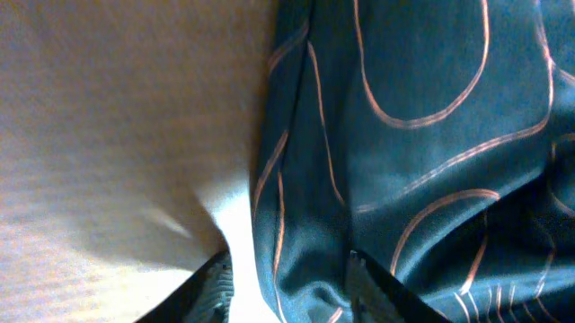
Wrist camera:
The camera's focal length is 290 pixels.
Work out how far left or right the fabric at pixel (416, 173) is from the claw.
3.8cm to the right
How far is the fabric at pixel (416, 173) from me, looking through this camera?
roughly 8.6cm
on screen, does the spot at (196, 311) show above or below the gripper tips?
below
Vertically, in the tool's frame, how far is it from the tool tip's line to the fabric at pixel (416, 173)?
3.1cm up
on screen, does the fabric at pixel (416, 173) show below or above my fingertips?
above
